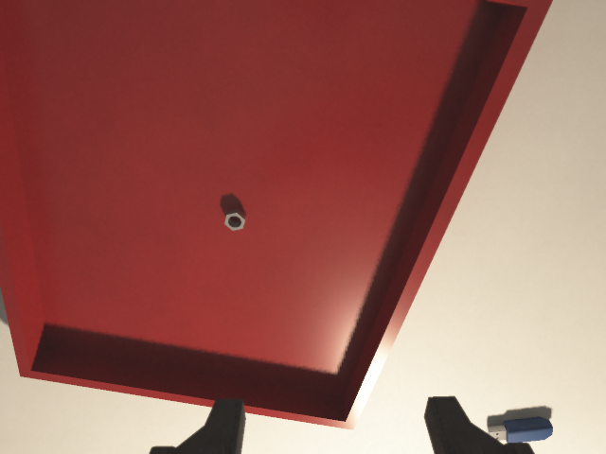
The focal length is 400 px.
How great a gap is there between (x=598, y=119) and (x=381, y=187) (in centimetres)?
10.2

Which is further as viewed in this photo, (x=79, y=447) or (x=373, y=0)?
(x=79, y=447)

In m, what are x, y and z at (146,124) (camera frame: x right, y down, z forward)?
(-0.073, -0.048, 0.186)

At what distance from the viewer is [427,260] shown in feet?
0.644

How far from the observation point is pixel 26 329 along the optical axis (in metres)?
0.234

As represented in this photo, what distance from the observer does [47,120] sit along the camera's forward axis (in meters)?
0.186

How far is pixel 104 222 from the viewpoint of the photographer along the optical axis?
0.700ft

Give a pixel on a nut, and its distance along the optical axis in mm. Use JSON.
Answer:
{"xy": [234, 224], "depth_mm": 209}

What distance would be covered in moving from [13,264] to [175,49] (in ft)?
0.468

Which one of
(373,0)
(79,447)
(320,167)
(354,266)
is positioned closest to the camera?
(373,0)

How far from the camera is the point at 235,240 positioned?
21.6cm

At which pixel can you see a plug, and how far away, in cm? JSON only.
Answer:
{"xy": [522, 429], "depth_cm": 28.2}

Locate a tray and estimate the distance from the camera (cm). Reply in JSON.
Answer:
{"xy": [257, 134], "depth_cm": 18.6}

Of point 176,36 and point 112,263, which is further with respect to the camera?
point 112,263

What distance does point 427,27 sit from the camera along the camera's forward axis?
0.162m

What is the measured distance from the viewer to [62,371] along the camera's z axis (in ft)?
0.824

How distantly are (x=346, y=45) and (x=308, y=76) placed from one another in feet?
0.065

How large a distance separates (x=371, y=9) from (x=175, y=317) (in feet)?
0.652

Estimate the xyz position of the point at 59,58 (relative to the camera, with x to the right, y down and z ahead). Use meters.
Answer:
(-0.106, -0.073, 0.172)

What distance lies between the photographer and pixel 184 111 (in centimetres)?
18.2
